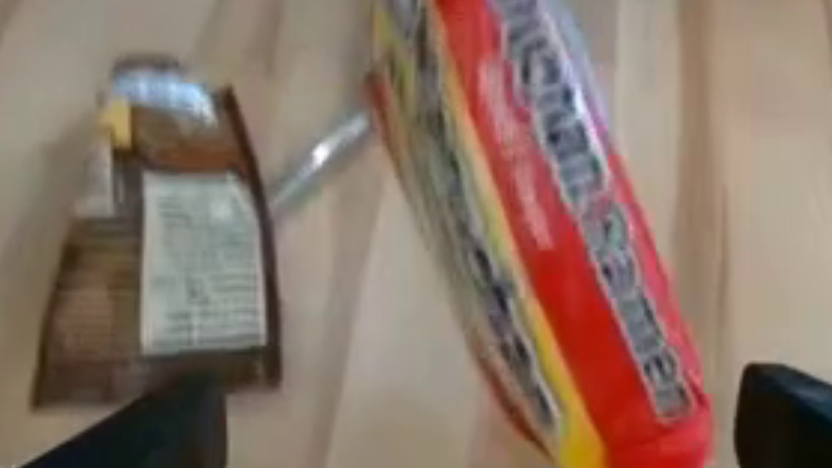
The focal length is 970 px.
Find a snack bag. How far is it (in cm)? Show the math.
Pixel: (493, 132)
Edge pixels: (450, 285), (638, 208)
Size in pixels = sqrt((638 - 450)^2 + (285 - 208)^2) = 203 px
True size ≈ 3.7 cm
Depth = focal length * true size / size in pixels = 970 * 3.7 / 203 = 17.7 cm
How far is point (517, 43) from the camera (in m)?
0.17
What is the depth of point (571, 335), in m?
0.16
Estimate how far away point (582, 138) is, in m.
0.16
